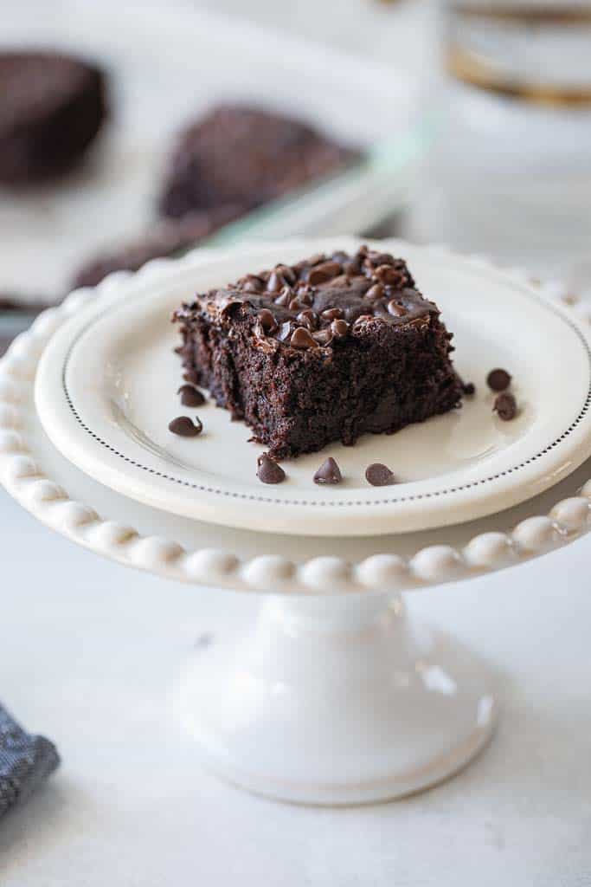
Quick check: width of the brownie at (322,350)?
about 5.4 centimeters

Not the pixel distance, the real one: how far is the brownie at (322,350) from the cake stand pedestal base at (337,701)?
about 11.7 centimeters

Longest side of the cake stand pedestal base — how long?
about 9.7 centimeters

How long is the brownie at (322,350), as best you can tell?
about 7.5 centimeters

